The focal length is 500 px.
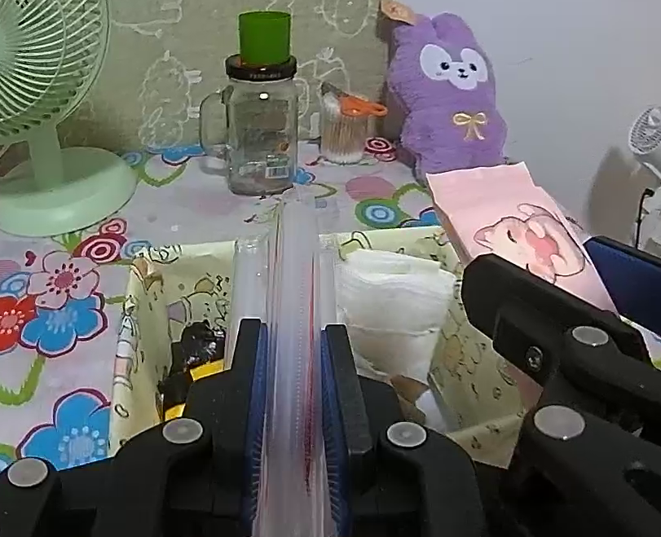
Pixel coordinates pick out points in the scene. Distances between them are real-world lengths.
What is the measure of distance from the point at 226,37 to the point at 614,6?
614 millimetres

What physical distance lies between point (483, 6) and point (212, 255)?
54.1 cm

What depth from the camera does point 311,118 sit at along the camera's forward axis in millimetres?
616

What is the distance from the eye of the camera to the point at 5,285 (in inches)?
14.91

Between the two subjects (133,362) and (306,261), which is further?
(133,362)

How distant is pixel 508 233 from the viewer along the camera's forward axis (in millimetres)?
132

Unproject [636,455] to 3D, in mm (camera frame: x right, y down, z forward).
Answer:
(39, 25, 52)

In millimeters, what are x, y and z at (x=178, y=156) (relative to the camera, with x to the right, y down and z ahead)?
(-187, -137, 589)

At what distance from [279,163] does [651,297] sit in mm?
430

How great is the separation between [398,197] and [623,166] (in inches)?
23.09

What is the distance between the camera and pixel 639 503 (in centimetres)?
4.5

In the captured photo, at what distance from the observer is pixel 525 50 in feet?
2.134

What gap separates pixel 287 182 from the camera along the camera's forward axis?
527 millimetres

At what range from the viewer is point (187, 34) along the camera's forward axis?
0.533 m

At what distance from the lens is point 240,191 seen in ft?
1.724

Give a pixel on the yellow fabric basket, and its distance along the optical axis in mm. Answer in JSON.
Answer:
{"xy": [470, 371], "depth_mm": 280}

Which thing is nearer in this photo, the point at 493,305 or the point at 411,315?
the point at 493,305

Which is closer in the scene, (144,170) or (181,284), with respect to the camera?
(181,284)
